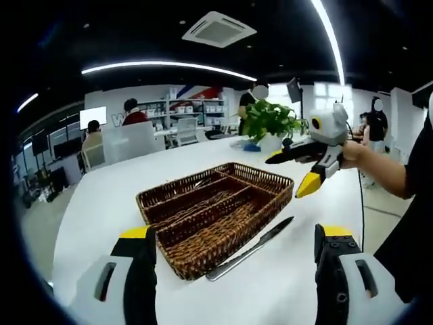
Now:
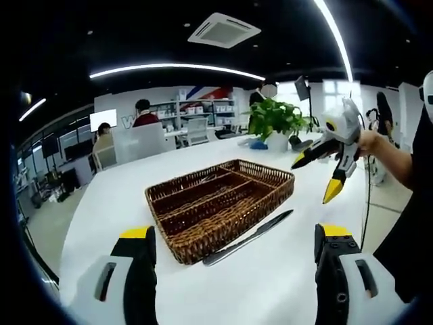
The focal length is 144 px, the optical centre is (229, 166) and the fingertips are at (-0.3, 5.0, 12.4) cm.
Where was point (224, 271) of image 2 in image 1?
[227, 282]
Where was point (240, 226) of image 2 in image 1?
[243, 236]
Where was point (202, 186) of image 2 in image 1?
[198, 192]
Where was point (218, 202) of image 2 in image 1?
[216, 210]
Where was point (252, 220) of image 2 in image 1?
[254, 229]
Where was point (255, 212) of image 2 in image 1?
[258, 221]
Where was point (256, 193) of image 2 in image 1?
[255, 199]
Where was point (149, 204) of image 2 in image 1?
[141, 212]
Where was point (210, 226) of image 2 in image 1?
[209, 236]
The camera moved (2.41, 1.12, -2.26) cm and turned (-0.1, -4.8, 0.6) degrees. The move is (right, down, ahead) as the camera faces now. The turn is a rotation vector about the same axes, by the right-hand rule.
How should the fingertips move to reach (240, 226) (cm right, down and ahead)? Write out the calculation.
In image 1: (243, 236)
Lens distortion: small
Without the rotation = (243, 236) rotated by (0.1, 4.8, -0.6) degrees = (256, 236)
Shift in x = 256 - 240 = 16 px
Pixels from centre = 256 - 229 = 27 px
Depth = (focal length * move right - pixels from centre * move ahead) / shift = (144 * 2.41 - 27 * (-2.26)) / 16 = (347.04 - (-61.02)) / 16 = 408.06 / 16 = 25.5 cm
Right of the camera ≈ 2.1 cm
Down from the camera ≈ 11.3 cm
Offset = (right, down, depth) - fingertips = (2.1, 11.3, 25.5) - (-0.3, 5.0, 12.4) = (2.4, 6.3, 13.1) cm
Would the fingertips close on that exact spot? no
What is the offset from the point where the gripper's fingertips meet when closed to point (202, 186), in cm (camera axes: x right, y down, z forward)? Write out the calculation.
In image 1: (198, 192)
Lens distortion: small
Without the rotation = (198, 192) rotated by (0.1, 4.8, -0.6) degrees = (211, 192)
Shift in x = 211 - 202 = 9 px, too small to triangulate
Estimated depth ≈ 37.7 cm
Right of the camera = (x - centre x) * depth / focal length = (202 - 229) * 37.7 / 144 = -7.1 cm
Down from the camera = (y - centre y) * depth / focal length = (186 - 166) * 37.7 / 144 = 5.2 cm
Offset = (right, down, depth) - fingertips = (-7.1, 5.2, 37.7) - (-0.3, 5.0, 12.4) = (-6.8, 0.2, 25.3) cm
Would the fingertips close on that exact spot? no
